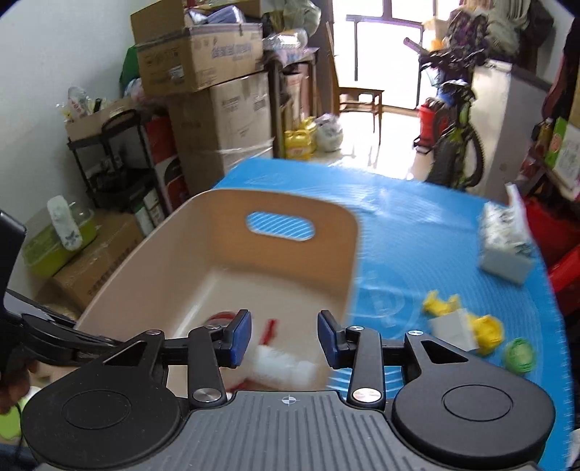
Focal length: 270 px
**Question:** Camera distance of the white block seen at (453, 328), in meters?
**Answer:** About 0.250 m.

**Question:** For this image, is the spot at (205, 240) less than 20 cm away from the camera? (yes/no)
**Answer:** No

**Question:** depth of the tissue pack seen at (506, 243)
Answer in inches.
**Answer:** That's 12.3 in.

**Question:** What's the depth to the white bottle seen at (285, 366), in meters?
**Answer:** I'd say 0.237 m.

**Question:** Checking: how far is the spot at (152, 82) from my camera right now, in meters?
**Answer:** Approximately 0.731 m.

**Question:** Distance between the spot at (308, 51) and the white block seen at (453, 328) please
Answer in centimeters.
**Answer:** Straight line: 171.3 cm.

